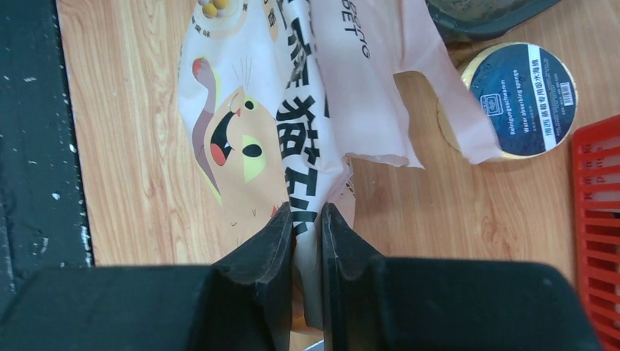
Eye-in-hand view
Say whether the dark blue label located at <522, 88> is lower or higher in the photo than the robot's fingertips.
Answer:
higher
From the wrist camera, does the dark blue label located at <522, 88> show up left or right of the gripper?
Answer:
right
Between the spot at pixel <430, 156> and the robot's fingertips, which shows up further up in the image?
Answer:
the spot at pixel <430, 156>
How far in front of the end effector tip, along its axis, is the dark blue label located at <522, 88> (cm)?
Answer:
14.3 cm
